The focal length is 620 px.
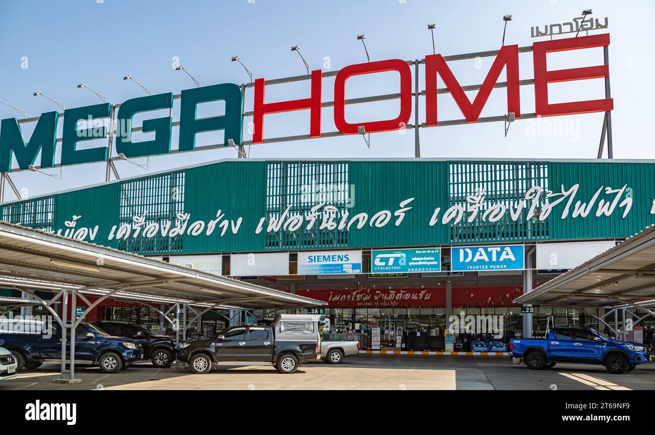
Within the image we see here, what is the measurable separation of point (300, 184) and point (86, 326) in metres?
14.2

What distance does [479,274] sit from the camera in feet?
115

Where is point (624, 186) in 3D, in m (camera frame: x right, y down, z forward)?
(13.03, -1.35, 27.31)

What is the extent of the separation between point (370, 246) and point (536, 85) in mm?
10748

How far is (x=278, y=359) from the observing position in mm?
19891

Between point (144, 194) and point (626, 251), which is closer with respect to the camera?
point (626, 251)

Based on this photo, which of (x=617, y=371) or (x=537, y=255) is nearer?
(x=617, y=371)

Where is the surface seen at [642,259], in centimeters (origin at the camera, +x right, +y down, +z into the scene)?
(644, 86, 1273)

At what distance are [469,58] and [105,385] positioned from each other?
877 inches

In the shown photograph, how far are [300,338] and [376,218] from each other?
1067 centimetres

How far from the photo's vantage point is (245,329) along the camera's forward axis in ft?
65.7

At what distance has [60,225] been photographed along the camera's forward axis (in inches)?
1437

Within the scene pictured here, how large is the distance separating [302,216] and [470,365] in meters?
11.2

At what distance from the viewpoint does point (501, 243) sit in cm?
2820

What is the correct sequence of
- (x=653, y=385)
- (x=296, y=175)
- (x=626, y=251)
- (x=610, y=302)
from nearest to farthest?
1. (x=626, y=251)
2. (x=653, y=385)
3. (x=610, y=302)
4. (x=296, y=175)

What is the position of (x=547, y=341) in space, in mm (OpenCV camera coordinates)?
(7758, 4372, 21922)

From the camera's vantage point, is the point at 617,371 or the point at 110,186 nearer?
the point at 617,371

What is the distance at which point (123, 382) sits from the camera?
16203mm

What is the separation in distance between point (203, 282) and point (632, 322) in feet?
73.2

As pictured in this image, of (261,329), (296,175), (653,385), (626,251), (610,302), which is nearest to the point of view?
(626,251)

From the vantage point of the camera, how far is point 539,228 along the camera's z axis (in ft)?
91.4

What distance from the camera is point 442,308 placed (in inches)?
1439

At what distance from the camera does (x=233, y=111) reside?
107ft
